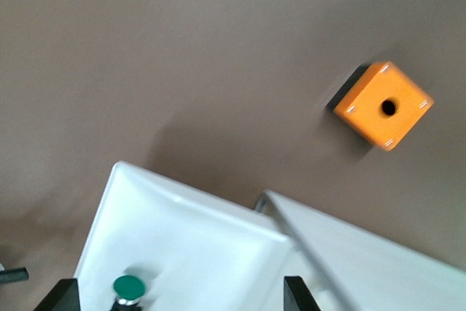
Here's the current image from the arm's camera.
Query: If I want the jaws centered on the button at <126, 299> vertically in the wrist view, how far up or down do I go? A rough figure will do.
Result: Down by 0.13 metres
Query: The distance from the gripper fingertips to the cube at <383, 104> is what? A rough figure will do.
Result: 0.36 metres
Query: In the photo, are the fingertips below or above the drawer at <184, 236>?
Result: Below
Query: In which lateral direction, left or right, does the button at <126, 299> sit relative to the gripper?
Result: Left
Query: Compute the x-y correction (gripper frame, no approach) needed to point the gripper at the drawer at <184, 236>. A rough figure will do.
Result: Left by 0.01 metres / down by 0.07 metres
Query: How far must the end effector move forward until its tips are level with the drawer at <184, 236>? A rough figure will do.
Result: 0.25 metres
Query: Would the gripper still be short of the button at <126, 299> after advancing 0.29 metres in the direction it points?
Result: Nope
